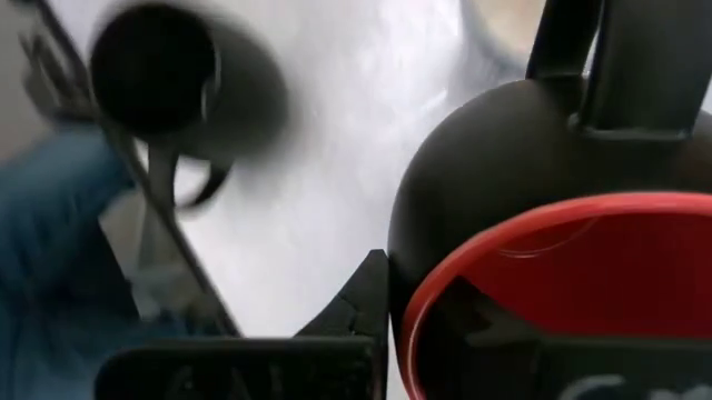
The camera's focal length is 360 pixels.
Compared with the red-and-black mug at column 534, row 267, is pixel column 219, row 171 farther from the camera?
yep
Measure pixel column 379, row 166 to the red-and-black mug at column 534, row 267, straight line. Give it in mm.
approx 167 millimetres
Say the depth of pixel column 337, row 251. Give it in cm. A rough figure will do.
The camera is 30 centimetres from pixel column 337, row 251.
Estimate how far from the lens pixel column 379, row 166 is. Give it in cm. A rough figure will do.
29 centimetres.
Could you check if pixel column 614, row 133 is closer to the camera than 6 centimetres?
nope
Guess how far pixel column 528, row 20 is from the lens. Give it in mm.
About 256 millimetres from the camera.
